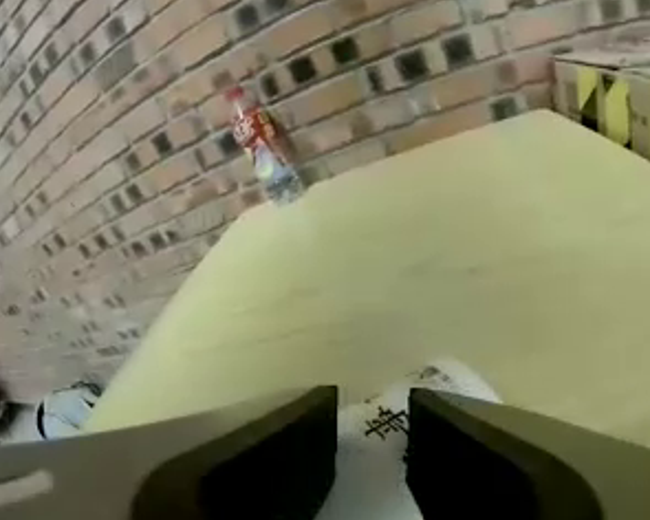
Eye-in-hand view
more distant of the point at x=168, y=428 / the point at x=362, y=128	point at x=362, y=128
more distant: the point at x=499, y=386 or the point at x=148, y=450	point at x=499, y=386
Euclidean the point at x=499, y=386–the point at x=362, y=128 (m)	0.459
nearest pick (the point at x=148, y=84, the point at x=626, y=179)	point at x=626, y=179
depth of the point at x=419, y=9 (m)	0.387
